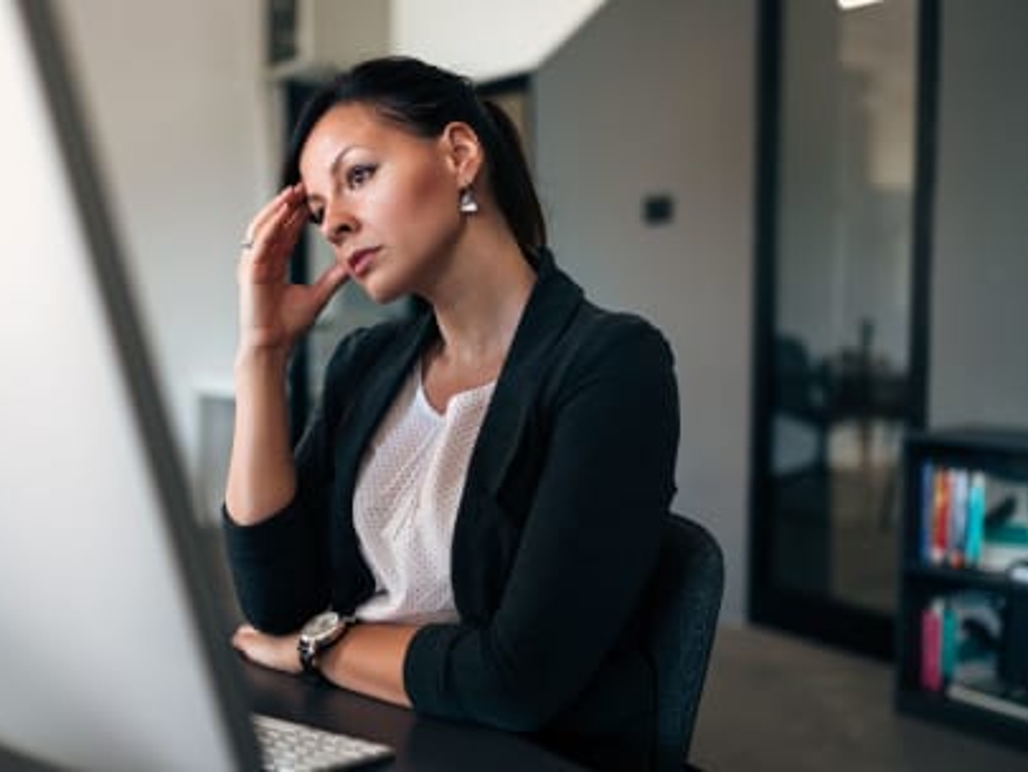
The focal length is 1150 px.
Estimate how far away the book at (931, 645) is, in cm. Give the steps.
Edge pixels: (932, 600), (932, 691)
Actual span ≈ 24.1 cm
Apparent span = 691 - 600 = 91 px
Distance = focal length · actual span / apparent span = 1150 · 24.1 / 91 = 304.6 cm
